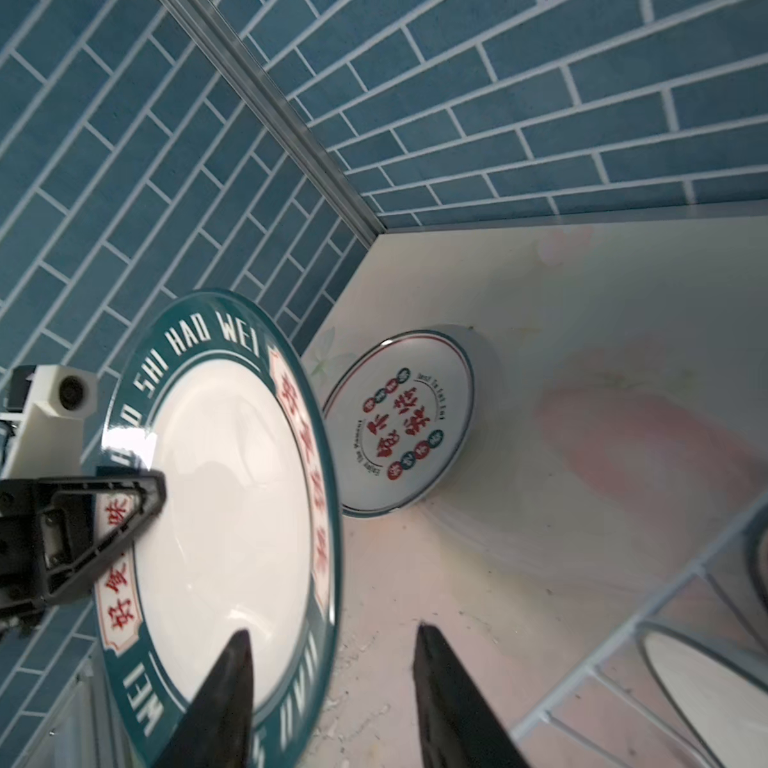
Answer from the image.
Determine the left-right offset of the small plate at (400, 404) from the fingertips. Report lengths in m. Number only. Use signs: + is right.
Answer: 0.085
What's the straight-line gap from fingertip to the dish rack at (609, 692)? Report lengths in m. Number only.
Answer: 0.247
How far does the camera sit from the small plate at (400, 404)? Report lengths in m. Number only.
Answer: 0.473
